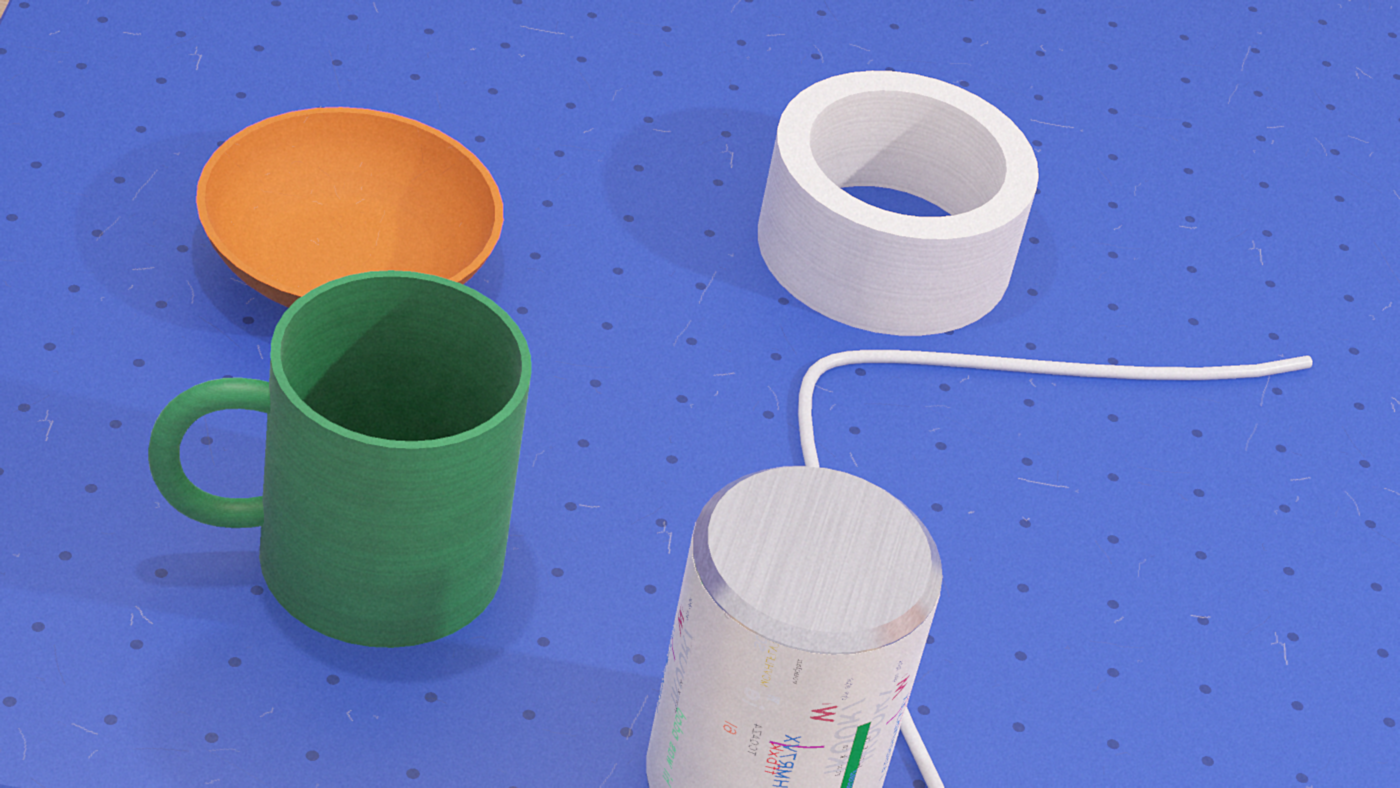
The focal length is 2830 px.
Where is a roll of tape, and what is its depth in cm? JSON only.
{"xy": [879, 248], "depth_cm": 103.5}
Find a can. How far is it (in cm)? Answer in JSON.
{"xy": [794, 635], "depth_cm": 79.7}
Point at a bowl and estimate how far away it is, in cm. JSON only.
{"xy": [346, 201], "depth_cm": 106.6}
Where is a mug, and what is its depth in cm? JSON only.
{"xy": [360, 498], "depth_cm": 86.8}
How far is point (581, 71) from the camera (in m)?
1.153
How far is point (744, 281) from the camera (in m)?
1.072
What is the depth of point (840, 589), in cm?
81.0
